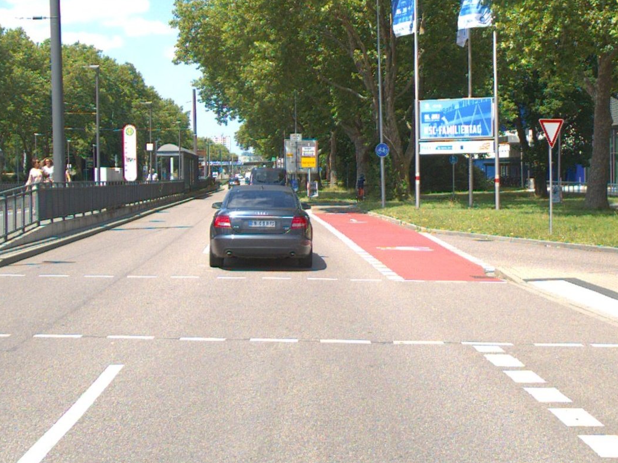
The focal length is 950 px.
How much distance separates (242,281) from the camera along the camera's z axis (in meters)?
14.5

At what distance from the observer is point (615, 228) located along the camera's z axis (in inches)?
994

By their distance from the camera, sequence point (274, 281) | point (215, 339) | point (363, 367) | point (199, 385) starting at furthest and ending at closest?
point (274, 281)
point (215, 339)
point (363, 367)
point (199, 385)

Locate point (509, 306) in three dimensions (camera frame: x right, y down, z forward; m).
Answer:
(2.54, 0.90, 12.08)

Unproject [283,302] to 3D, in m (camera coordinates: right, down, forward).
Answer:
(-0.32, 0.84, 12.06)

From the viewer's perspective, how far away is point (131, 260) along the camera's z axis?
59.0ft

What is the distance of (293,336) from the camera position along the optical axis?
9.54 meters

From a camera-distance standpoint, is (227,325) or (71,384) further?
(227,325)

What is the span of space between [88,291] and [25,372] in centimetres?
549

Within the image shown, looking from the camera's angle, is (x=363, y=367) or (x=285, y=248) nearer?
(x=363, y=367)

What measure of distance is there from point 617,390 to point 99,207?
24764 millimetres

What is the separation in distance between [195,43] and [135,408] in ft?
199

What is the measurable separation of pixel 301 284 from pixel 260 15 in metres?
29.3

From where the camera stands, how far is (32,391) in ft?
22.3

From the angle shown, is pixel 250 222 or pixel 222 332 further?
pixel 250 222

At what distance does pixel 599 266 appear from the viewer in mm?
18213

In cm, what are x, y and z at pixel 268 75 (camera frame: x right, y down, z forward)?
(-206, -752, 4797)

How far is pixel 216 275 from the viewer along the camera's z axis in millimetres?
15438

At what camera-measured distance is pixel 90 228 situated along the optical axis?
25928 millimetres

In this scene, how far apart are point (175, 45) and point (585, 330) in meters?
58.7

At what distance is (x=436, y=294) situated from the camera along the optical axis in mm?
13242

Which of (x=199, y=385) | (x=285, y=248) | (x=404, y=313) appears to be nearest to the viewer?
(x=199, y=385)

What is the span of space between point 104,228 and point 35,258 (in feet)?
31.3
